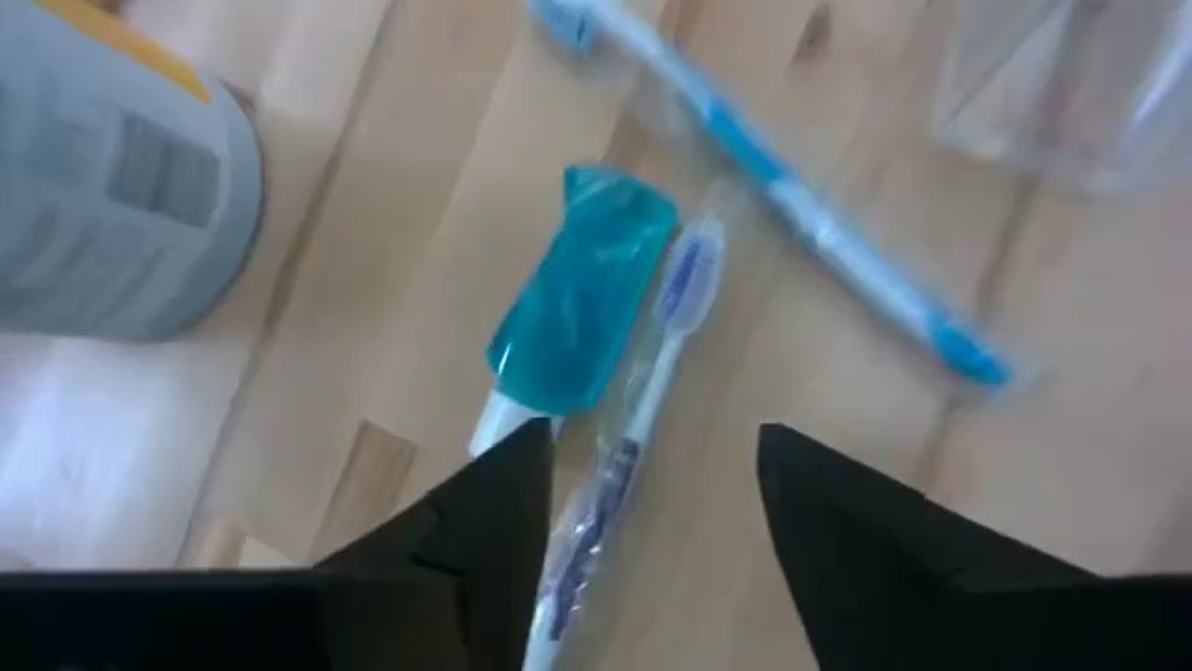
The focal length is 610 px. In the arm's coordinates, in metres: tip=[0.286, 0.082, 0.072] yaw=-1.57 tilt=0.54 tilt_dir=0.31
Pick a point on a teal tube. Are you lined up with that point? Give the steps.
Teal tube: at (568, 301)
Where the gripper would land: (679, 444)
Gap right in the picture ≈ -0.028 m
Gap up in the picture ≈ 0.039 m
Picture right, in the arm's axes = (cos(yaw), sin(yaw)) = (cos(-1.57), sin(-1.57)) = (0.001, -1.000)
Picture up, in the arm's axes = (-sin(yaw), cos(yaw)) = (1.000, 0.001)
Move = gap right × picture right + gap up × picture up = -0.028 × (0.001, -1.000) + 0.039 × (1.000, 0.001) = (0.039, 0.028) m
Target = tip + move = (0.286, 0.082) + (0.039, 0.028) = (0.325, 0.110) m
Distance to move = √(0.039² + 0.028²) = 0.048 m
Lined up (within 0.02 m)? 0.048 ≥ 0.02, so no
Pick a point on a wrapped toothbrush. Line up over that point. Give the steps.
Wrapped toothbrush: at (632, 420)
Where the gripper would land: (679, 444)
Gap right in the picture ≈ -0.014 m
Gap up in the picture ≈ 0.007 m
Picture right, in the arm's axes = (cos(yaw), sin(yaw)) = (cos(-1.57), sin(-1.57)) = (0.001, -1.000)
Picture up, in the arm's axes = (-sin(yaw), cos(yaw)) = (1.000, 0.001)
Move = gap right × picture right + gap up × picture up = -0.014 × (0.001, -1.000) + 0.007 × (1.000, 0.001) = (0.007, 0.014) m
Target = tip + move = (0.286, 0.082) + (0.007, 0.014) = (0.293, 0.096) m
Distance to move = √(0.007² + 0.014²) = 0.016 m
Lined up before moving (within 0.02 m)? 0.016 < 0.02, so yes
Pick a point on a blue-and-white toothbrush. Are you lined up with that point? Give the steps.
Blue-and-white toothbrush: at (783, 187)
Where the gripper would land: (679, 444)
Gap right in the picture ≈ 0.031 m
Gap up in the picture ≈ 0.071 m
Picture right, in the arm's axes = (cos(yaw), sin(yaw)) = (cos(-1.57), sin(-1.57)) = (0.001, -1.000)
Picture up, in the arm's axes = (-sin(yaw), cos(yaw)) = (1.000, 0.001)
Move = gap right × picture right + gap up × picture up = 0.031 × (0.001, -1.000) + 0.071 × (1.000, 0.001) = (0.071, -0.031) m
Target = tip + move = (0.286, 0.082) + (0.071, -0.031) = (0.357, 0.051) m
Distance to move = √(0.071² + (-0.031)²) = 0.077 m
Lined up (within 0.02 m)? 0.077 ≥ 0.02, so no
